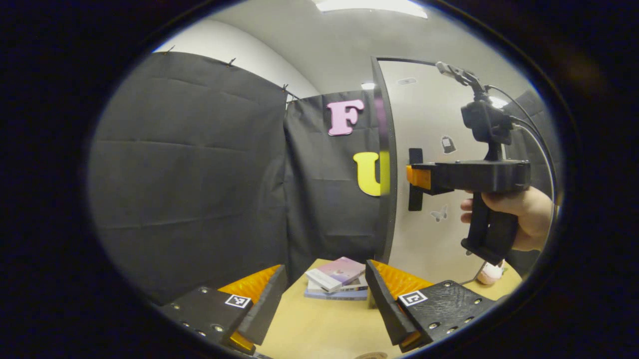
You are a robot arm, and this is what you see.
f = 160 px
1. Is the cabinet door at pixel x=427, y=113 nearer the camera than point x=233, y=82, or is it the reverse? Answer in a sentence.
The cabinet door at pixel x=427, y=113 is nearer.
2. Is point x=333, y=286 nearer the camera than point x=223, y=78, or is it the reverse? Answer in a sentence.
Point x=333, y=286 is nearer.
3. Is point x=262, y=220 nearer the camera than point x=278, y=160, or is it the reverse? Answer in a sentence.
Point x=262, y=220 is nearer.
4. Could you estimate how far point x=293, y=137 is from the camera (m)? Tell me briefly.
Somewhere near 1.258 m.
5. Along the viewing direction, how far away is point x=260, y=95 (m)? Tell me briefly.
About 1.039 m from the camera.
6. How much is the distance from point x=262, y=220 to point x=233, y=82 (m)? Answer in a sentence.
I get 1.123 m.
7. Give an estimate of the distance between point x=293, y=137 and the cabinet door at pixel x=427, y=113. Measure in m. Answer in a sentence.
That's roughly 1.093 m.
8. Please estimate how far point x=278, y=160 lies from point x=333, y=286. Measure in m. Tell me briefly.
Best guess: 1.026 m.
